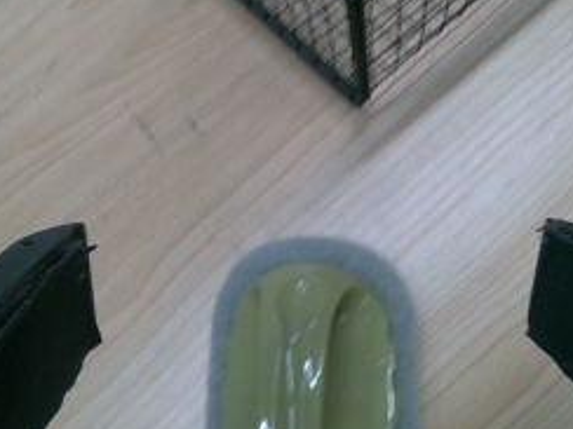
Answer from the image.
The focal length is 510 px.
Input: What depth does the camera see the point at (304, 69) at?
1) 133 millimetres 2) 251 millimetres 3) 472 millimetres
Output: 2
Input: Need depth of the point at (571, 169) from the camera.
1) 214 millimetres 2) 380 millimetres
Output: 1
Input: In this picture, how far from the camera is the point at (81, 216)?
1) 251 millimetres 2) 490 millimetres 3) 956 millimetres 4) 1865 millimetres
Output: 1
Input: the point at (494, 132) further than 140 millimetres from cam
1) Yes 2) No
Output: 1
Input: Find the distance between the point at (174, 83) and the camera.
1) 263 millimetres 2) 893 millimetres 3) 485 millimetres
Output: 1
